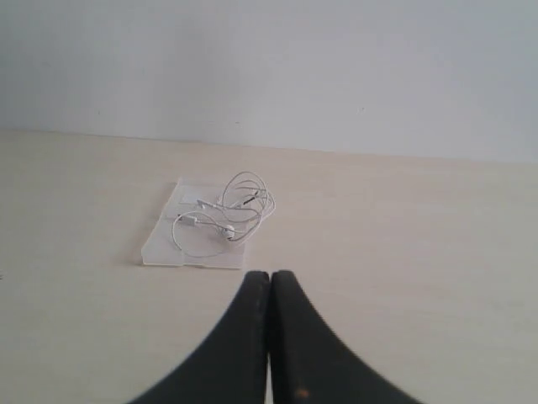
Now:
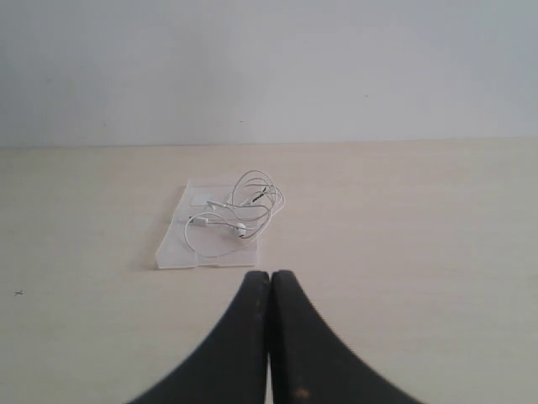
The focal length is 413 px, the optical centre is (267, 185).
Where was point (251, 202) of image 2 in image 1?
[242, 205]
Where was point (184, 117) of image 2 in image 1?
[179, 113]
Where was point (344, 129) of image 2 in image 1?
[338, 138]
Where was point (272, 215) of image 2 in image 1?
[262, 219]
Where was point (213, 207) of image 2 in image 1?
[203, 206]
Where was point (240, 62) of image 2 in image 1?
[240, 63]
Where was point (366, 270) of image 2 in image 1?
[351, 281]
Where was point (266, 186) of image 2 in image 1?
[257, 190]
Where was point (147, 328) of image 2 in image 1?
[128, 325]
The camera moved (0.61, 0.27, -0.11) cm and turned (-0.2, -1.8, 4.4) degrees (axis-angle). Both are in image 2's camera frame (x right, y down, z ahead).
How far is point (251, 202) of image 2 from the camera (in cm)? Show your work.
Match in image 1: (242, 205)
Lens distortion: small
Without the rotation = (242, 205) rotated by (0.2, 1.8, -4.4) degrees = (257, 205)
Parallax in x = 257 - 251 = 6 px, too small to triangulate
Estimated depth ~ 55.9 cm
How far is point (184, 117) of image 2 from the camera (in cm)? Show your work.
Match in image 1: (179, 113)
Lens distortion: small
Without the rotation = (179, 113) rotated by (0.2, 1.8, -4.4) degrees = (187, 118)
Parallax in x = 187 - 184 = 3 px, too small to triangulate
Estimated depth ~ 73.2 cm
